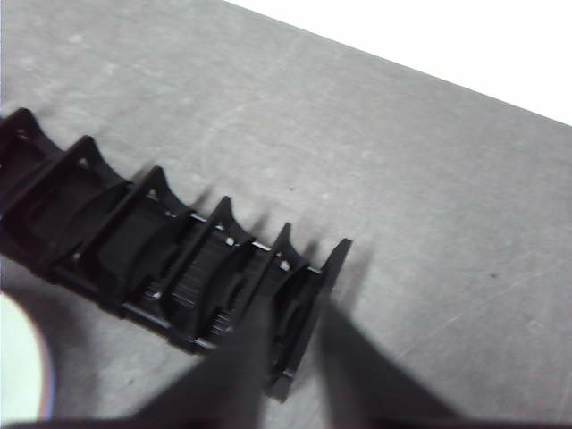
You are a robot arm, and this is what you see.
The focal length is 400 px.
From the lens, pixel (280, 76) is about 54.6 centimetres away.
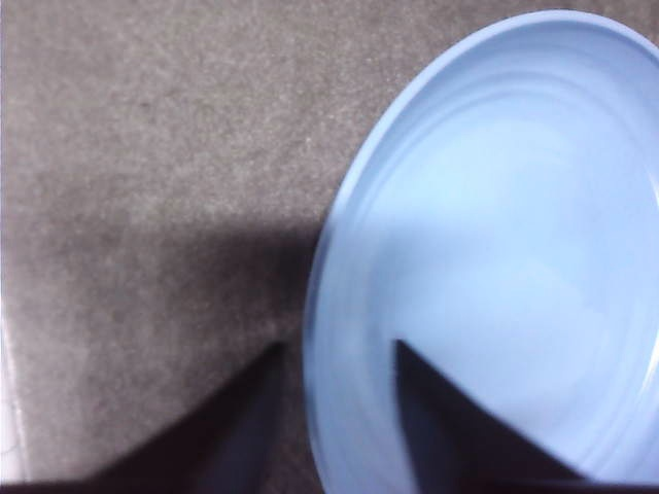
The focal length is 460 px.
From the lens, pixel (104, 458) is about 12.1 centimetres away.
